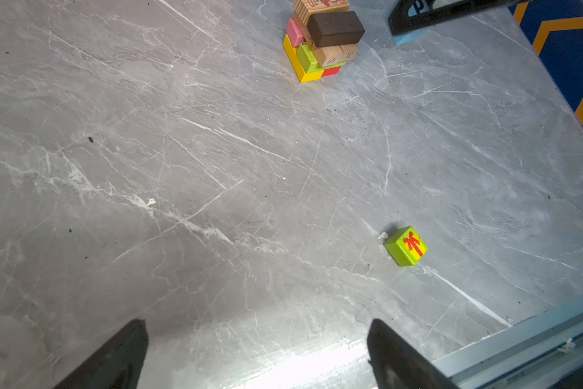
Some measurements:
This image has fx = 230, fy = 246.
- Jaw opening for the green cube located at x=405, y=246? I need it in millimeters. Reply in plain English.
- 34 millimetres
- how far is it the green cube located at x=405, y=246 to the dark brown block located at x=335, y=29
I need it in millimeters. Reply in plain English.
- Estimated: 231 millimetres.
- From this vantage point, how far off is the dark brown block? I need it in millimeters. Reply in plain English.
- It's about 254 millimetres away.
